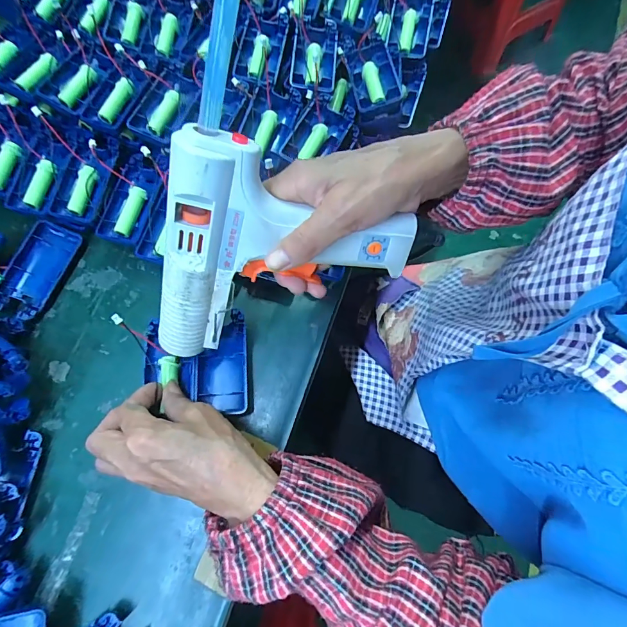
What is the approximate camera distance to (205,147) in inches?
8.10

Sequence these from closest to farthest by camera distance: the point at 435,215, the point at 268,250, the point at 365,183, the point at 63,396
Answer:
the point at 365,183 → the point at 268,250 → the point at 435,215 → the point at 63,396

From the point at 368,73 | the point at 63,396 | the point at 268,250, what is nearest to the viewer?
the point at 268,250

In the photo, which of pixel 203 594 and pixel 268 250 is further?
pixel 203 594

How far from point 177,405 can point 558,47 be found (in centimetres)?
197.4

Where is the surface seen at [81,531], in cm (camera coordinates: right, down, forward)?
(-18.4, 17.2, 29.6)

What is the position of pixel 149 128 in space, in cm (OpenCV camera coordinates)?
(-15.4, -17.4, 35.7)

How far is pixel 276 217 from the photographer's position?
238 mm

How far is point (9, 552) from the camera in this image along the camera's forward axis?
27.9cm

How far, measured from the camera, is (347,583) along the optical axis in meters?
0.232

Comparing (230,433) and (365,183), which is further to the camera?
(230,433)

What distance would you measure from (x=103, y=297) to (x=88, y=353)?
5.4cm

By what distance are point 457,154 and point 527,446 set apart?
0.178m

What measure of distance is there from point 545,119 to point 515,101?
0.82 inches

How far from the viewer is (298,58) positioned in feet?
1.295

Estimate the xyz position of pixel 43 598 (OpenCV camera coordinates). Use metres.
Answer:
(-0.202, 0.213, 0.280)

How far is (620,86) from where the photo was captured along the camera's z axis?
249mm

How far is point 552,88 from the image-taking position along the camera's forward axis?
0.825ft

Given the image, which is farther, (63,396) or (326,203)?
(63,396)

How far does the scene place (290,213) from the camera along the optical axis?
24.1 cm

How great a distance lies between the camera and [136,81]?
389 millimetres

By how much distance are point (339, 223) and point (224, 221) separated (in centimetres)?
7.2

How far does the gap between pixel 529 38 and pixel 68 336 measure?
158.1 cm
